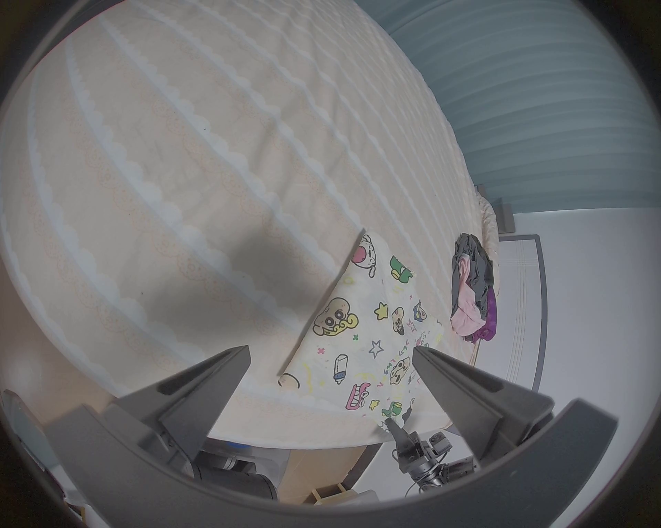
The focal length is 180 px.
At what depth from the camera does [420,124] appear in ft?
1.41

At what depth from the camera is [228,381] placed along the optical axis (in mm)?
71

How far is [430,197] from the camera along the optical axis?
0.41 m

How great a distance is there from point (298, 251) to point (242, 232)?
60mm

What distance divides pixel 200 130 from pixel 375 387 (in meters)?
0.35

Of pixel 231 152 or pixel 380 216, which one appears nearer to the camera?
pixel 231 152

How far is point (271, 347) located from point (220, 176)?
0.549ft

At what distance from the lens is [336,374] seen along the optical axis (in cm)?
17.4

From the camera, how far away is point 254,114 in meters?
0.15

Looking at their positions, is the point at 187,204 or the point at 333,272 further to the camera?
the point at 333,272

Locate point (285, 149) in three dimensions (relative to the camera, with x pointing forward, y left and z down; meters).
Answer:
(0.174, 0.048, -0.127)

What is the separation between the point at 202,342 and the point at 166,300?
0.04 meters

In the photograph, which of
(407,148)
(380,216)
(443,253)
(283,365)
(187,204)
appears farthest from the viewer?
(443,253)

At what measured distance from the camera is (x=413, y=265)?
0.33 m

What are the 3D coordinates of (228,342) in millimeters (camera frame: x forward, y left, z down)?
(136, 89, 69)

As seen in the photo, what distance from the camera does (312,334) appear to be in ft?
0.56

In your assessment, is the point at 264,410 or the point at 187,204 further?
the point at 264,410

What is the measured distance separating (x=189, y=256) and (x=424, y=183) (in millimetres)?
480

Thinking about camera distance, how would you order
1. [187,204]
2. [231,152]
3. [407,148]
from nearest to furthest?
[187,204]
[231,152]
[407,148]

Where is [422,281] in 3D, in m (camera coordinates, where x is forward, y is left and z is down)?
(0.355, -0.200, 0.037)

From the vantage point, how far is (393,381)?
224 millimetres

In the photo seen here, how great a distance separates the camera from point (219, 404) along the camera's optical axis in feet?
0.20

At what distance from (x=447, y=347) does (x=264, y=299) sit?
0.62 metres
